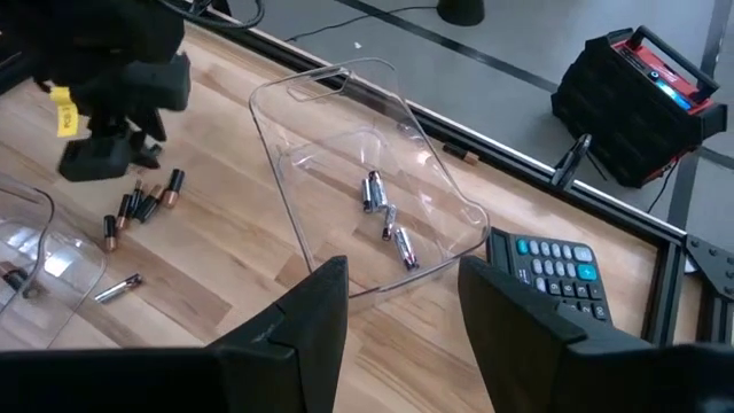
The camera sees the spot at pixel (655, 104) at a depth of 1383mm.
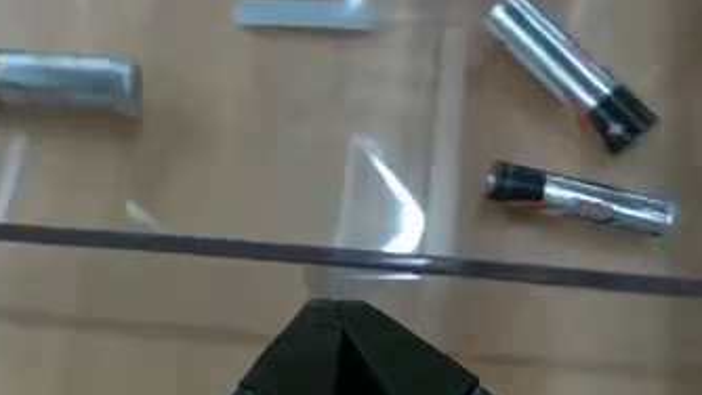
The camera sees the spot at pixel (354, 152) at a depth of 189mm.
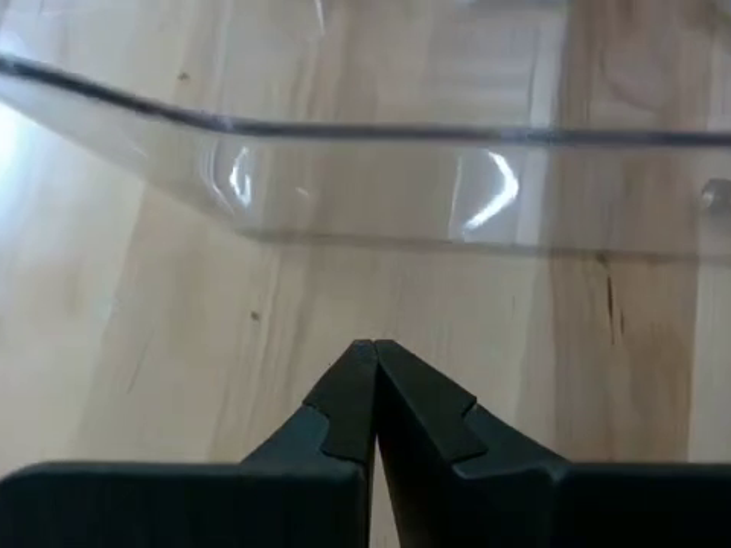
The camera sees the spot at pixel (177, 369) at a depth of 163mm.
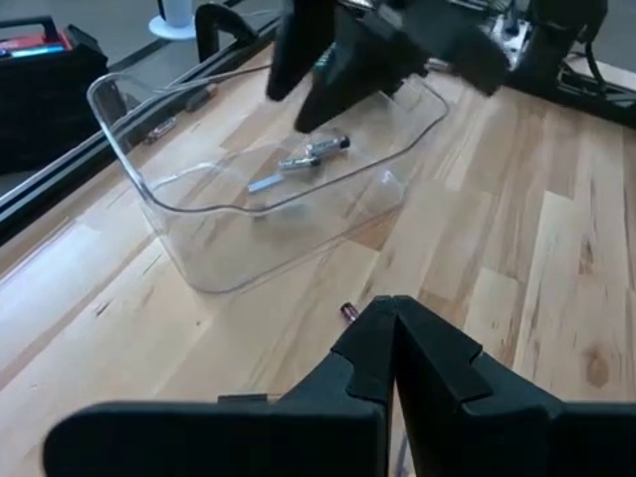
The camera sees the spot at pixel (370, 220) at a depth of 415mm.
